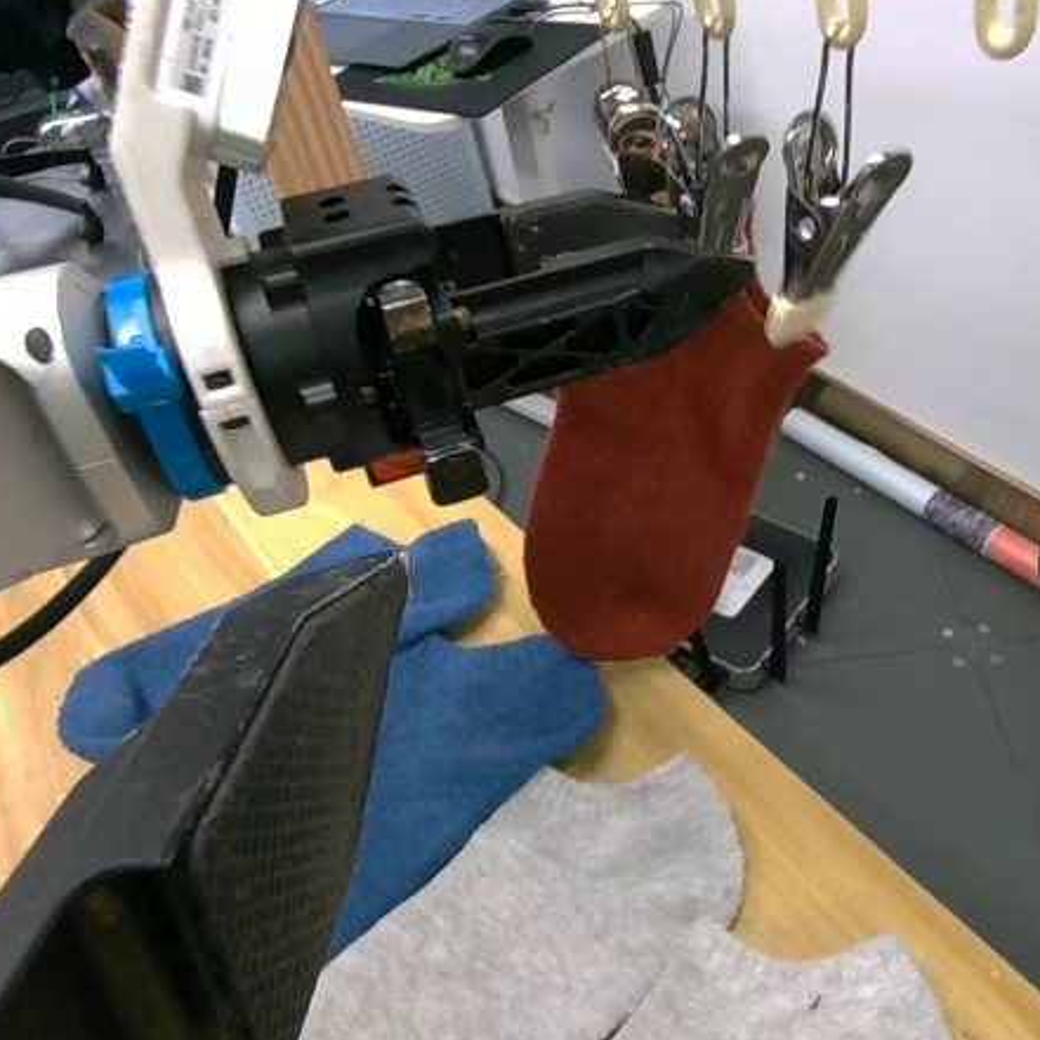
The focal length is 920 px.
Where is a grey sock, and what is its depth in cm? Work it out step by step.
Position in the image: (727, 994)
Edge pixels: (656, 985), (927, 985)
Span in pixels = 927 - 656 = 271 px
Real span: about 7.8 cm
Depth = focal length * real span / span in pixels = 920 * 7.8 / 271 = 26.5 cm
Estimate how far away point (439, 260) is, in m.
0.208
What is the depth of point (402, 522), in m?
0.445
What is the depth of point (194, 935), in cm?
6.1
